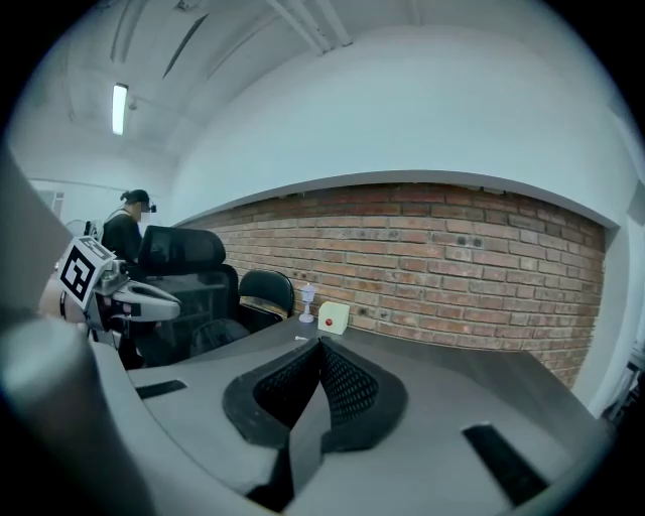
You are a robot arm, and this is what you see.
| the surface at column 358, row 311 distance from the surface at column 430, row 157 (centimetres) | 70.8 |
| the surface at column 396, row 272 depth (centimetres) | 61.3 |
| less depth (the surface at column 407, row 210 vs the surface at column 358, row 311) | surface at column 407, row 210 |
| the surface at column 345, row 304 depth (centimetres) | 70.8 |
